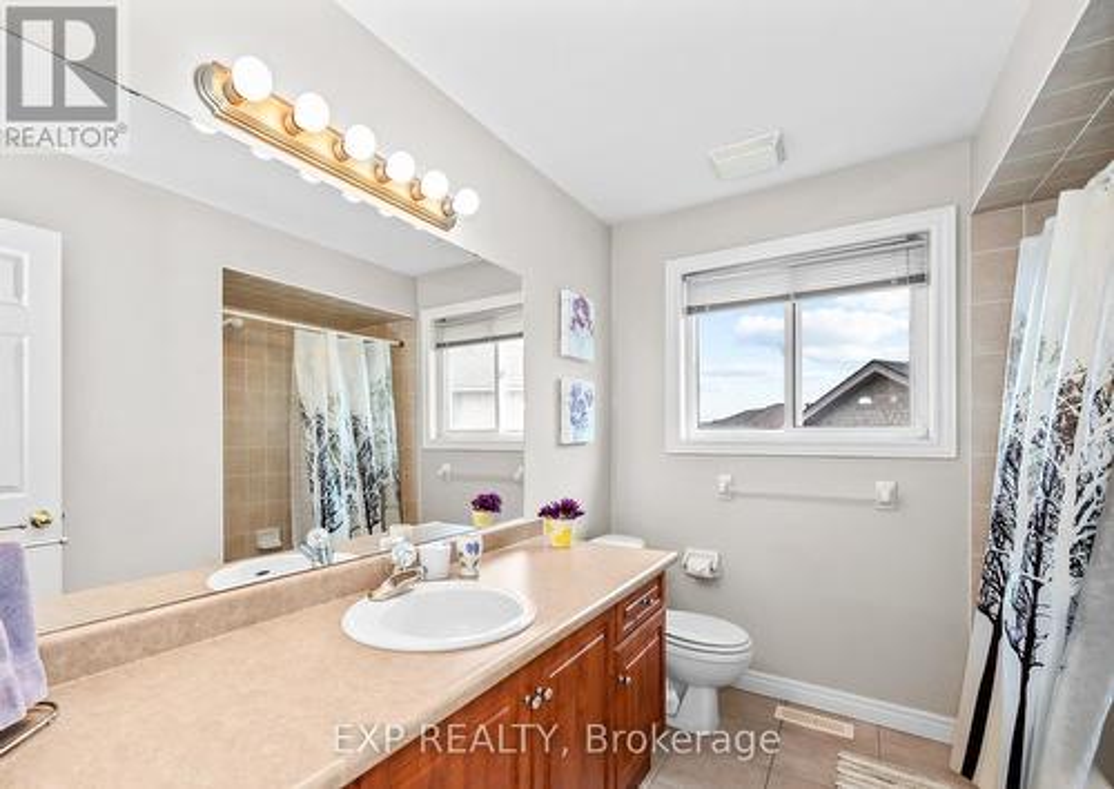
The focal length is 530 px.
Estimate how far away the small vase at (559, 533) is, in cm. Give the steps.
Opposite edges: (542, 532), (574, 532)
Actual span: about 12.4 cm
Span in the image = 574 - 542 = 32 px
Depth = focal length * actual span / span in the image = 530 * 12.4 / 32 = 205.4 cm
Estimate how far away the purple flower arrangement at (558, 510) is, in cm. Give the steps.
Opposite edges: (537, 513), (585, 513)
Actual span: about 19.0 cm
Span in the image = 585 - 537 = 48 px
Depth = focal length * actual span / span in the image = 530 * 19.0 / 48 = 209.8 cm
